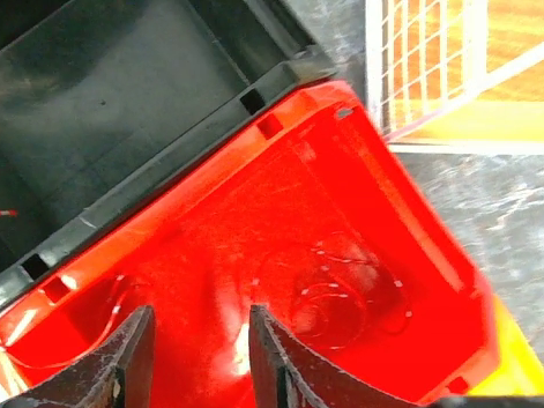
What is the remaining forward travel for the fingers to reach the red bin at (x=394, y=217), in cm? Number only.
5.6

Along the gripper's forward direction, how far do the fingertips have left to the black bin at (x=71, y=102), in cm? Number only.
11.9

By how much, and which way, is the red bin at (x=394, y=217) off to the side of the gripper, in cm? Number only. Positive means right.
8.3

How far should the hand move laterally to line up with the black bin at (x=71, y=102), in cm? Number only. Positive means right.
-6.2

